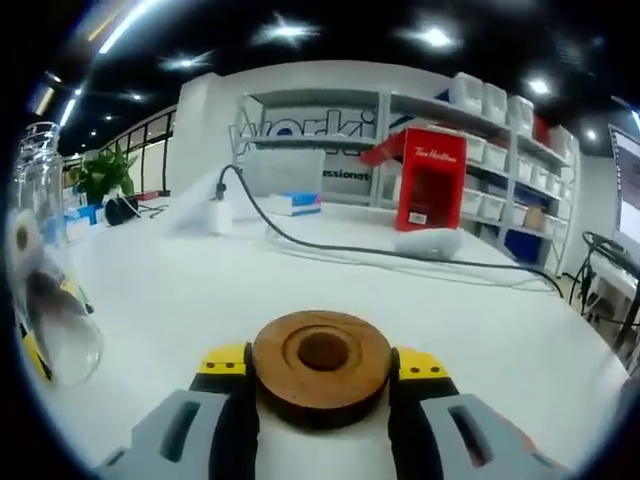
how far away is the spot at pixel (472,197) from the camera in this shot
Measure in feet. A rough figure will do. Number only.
6
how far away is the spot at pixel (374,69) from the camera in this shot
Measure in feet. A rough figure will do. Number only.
7
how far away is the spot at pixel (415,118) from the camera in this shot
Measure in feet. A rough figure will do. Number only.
7
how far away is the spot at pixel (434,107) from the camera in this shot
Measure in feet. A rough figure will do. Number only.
5
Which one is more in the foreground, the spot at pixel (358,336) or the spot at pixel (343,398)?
spot at pixel (343,398)
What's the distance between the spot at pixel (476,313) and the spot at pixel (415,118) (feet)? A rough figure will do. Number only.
9
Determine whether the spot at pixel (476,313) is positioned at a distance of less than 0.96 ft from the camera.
yep
